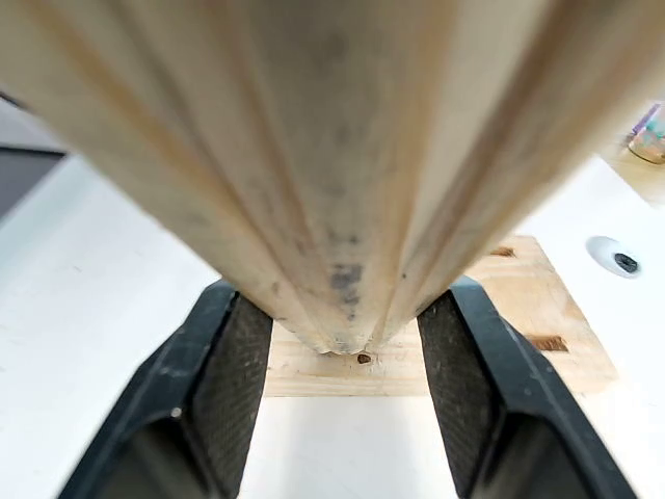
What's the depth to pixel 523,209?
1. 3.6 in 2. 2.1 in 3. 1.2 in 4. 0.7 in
2
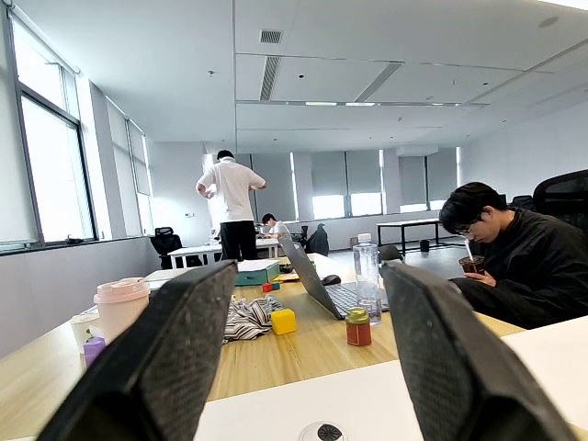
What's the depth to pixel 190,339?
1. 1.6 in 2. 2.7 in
2
